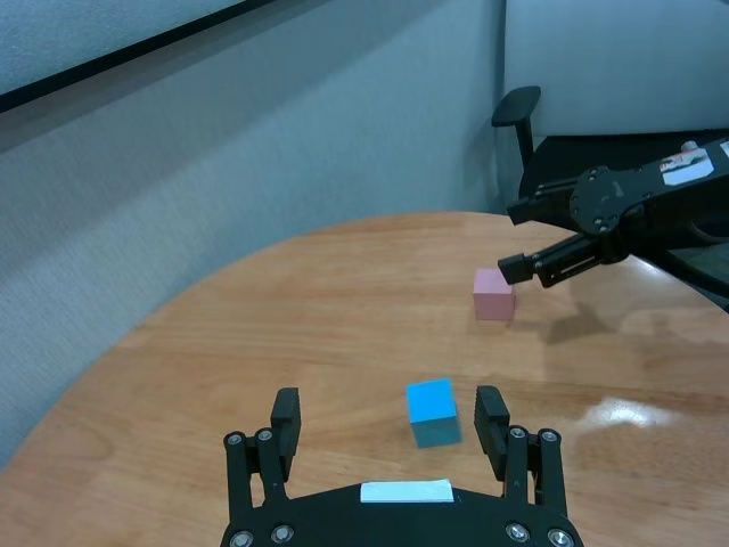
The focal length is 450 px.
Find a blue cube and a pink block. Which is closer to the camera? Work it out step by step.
Blue cube: at (431, 401), depth ≈ 29.0 cm
Pink block: at (494, 301), depth ≈ 35.7 cm
Compare the depths: 29.0 < 35.7
Closer to the camera: blue cube
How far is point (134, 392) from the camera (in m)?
0.41
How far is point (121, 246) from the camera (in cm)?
47.5
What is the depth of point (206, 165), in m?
0.55
